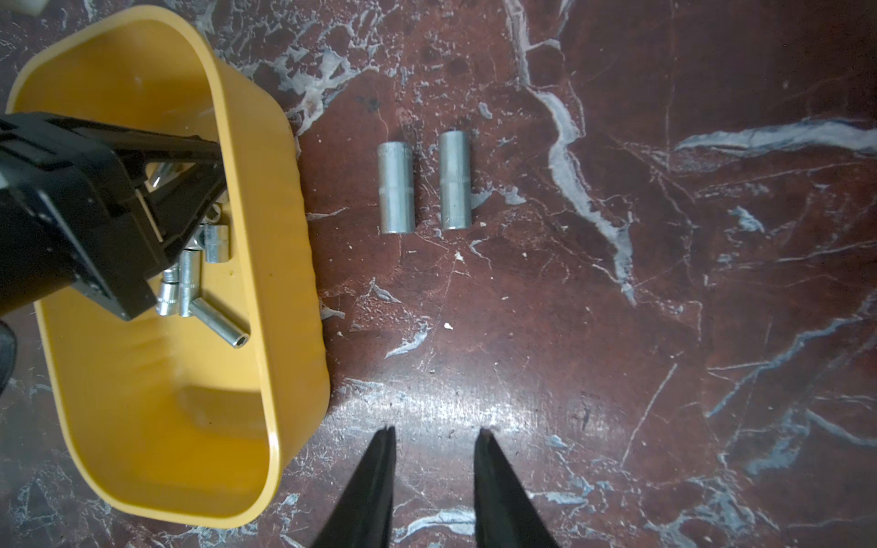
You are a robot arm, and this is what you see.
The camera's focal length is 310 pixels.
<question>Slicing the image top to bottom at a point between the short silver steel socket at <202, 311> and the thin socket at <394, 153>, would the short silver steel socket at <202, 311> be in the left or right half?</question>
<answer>left</answer>
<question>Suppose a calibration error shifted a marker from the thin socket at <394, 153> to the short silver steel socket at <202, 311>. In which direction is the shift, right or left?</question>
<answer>left</answer>
